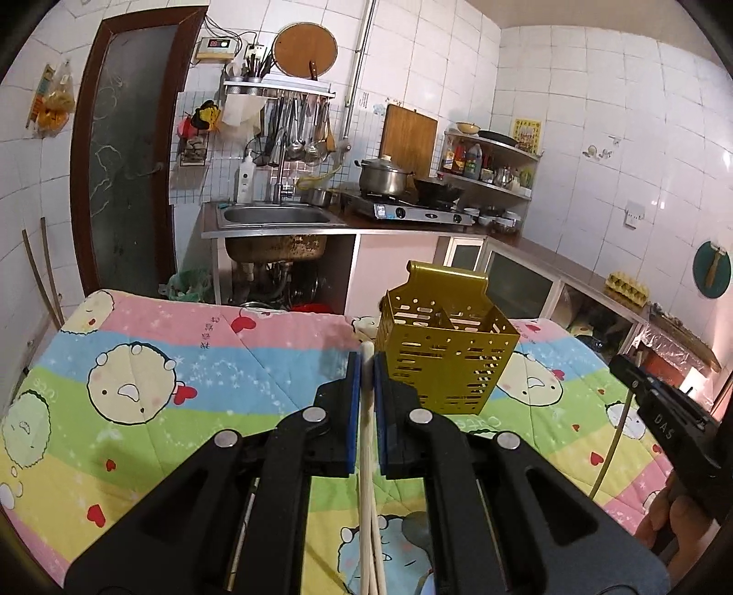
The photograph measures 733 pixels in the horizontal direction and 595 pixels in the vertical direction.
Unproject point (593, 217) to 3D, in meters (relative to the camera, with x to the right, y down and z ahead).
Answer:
(1.562, -0.510, 1.436)

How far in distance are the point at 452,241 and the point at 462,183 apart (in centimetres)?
83.0

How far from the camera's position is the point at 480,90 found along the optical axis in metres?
1.795

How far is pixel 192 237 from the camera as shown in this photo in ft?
4.289

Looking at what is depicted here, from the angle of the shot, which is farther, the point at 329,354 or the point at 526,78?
the point at 526,78

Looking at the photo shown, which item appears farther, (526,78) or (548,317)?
(526,78)

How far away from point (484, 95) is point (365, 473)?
2657 millimetres

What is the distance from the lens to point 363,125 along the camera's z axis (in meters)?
1.509

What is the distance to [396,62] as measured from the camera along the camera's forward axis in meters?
1.381

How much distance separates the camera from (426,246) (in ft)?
4.845

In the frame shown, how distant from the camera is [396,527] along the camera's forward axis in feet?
0.619

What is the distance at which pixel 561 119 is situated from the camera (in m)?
1.444

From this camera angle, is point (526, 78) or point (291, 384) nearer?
point (291, 384)

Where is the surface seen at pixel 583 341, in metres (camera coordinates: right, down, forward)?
(1.175, 0.270, 1.180)

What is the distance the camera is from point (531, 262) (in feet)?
4.555

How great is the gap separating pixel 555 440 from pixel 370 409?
34.5 centimetres

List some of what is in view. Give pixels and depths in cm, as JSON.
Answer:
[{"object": "desk", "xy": [160, 366], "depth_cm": 29.6}, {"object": "yellow utensil holder", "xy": [446, 352], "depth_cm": 28.8}]

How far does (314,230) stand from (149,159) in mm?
1007
